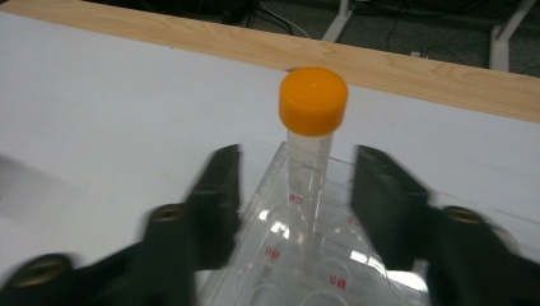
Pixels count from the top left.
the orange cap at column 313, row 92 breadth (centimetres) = 1.9
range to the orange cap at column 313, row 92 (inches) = 3.1
